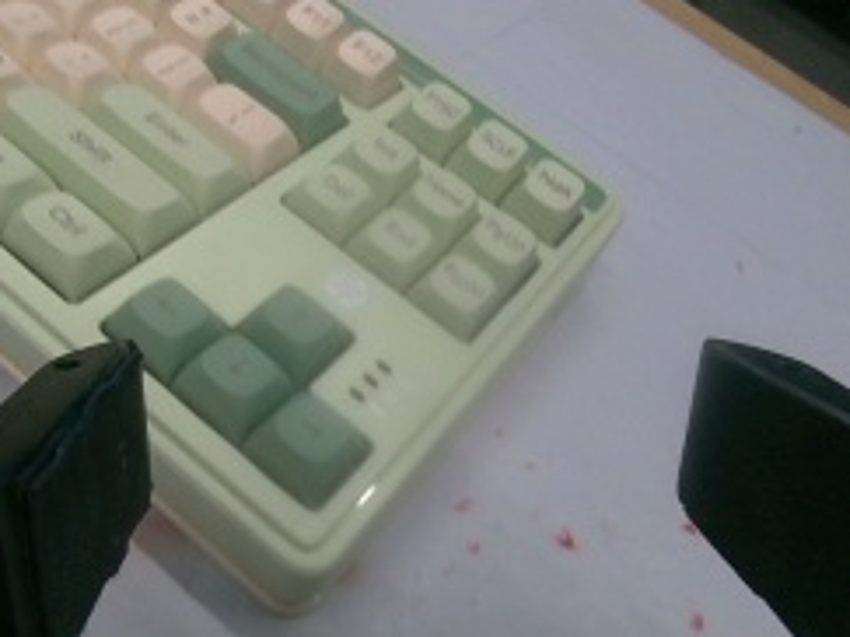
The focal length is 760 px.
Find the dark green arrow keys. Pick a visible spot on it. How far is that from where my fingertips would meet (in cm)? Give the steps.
Where the fingertips would meet: at (414, 422), depth: about 11.2 cm
Dark green arrow keys: at (239, 369), depth: about 14.8 cm
Ahead = object depth - fingertip depth = 14.8 - 11.2 = 3.6 cm
Right of the fingertips: about -3.1 cm
Down from the fingertips: about -0.8 cm
Distance = sqrt(ahead^2 + right^2 + down^2) = sqrt(3.6^2 + (-3.1)^2 + (-0.8)^2) = 4.8 cm
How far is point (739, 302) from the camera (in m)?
0.268
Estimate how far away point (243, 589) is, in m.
0.153
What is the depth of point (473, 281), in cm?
17.9
